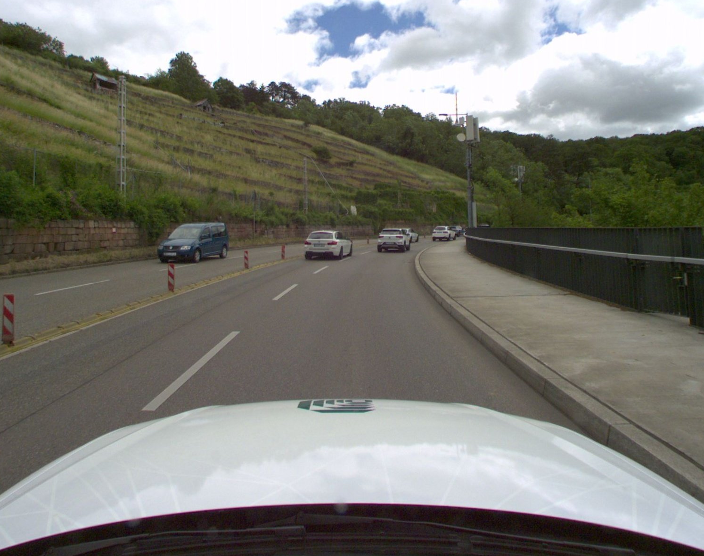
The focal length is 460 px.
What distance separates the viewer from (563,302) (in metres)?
8.40

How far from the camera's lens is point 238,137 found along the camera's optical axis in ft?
239

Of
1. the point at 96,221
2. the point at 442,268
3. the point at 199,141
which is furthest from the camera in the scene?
the point at 199,141

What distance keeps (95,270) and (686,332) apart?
675 inches

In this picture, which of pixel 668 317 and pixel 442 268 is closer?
pixel 668 317

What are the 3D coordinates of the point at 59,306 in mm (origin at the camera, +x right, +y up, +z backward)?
(-6007, -564, -9171)

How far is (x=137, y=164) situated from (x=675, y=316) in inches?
1273

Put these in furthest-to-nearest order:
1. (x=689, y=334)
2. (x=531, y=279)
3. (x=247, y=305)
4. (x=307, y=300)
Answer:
(x=531, y=279) → (x=307, y=300) → (x=247, y=305) → (x=689, y=334)

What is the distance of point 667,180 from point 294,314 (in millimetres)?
10024

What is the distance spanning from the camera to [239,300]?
10.0 meters

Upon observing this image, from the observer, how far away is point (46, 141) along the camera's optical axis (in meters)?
24.7

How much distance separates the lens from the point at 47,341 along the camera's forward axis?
633 centimetres

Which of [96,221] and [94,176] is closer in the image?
[96,221]

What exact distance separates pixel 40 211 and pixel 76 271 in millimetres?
2426

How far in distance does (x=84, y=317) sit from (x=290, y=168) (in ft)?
204

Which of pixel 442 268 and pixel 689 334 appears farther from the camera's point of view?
pixel 442 268

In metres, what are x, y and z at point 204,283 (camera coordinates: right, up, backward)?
(-4.17, -0.14, -12.71)

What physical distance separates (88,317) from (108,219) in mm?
13496

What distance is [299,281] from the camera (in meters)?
13.5

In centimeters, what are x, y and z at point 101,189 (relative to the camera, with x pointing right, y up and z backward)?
(-1142, 395, -1987)

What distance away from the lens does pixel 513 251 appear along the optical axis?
13801 millimetres

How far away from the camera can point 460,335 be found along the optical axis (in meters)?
6.88

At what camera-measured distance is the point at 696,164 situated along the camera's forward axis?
1321 centimetres
